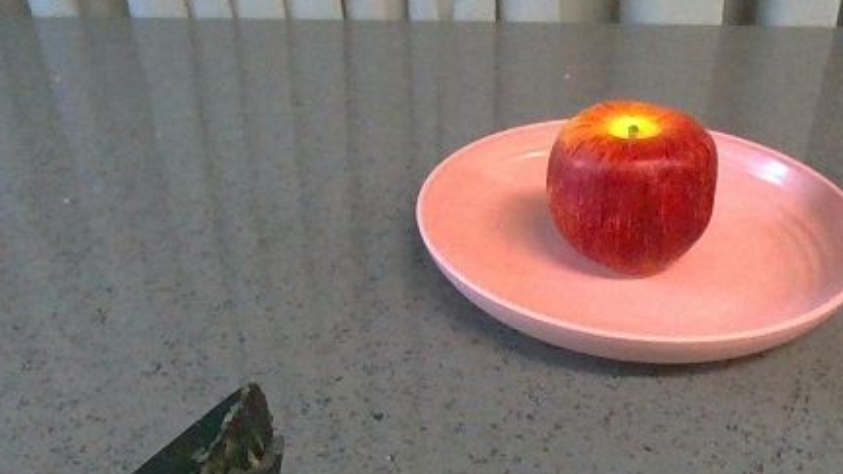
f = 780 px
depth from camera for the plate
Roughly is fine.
0.34 meters

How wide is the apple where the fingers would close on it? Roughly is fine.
0.07 meters

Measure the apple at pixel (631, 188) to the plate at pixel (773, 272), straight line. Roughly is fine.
0.09 meters

